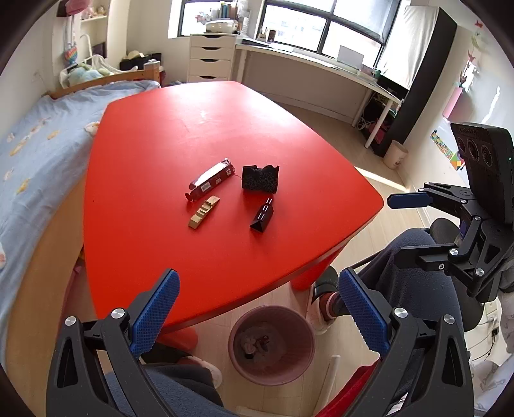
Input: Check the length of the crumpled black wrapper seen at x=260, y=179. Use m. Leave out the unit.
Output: 0.054
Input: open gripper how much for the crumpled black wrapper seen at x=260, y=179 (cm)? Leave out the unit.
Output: 3.5
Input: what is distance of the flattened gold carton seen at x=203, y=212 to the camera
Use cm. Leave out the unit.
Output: 24.8
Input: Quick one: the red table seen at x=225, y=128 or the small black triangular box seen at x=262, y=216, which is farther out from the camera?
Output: red table
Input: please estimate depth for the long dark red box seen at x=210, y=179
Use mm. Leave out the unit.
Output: 279
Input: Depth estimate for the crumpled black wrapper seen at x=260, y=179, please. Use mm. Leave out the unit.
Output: 280
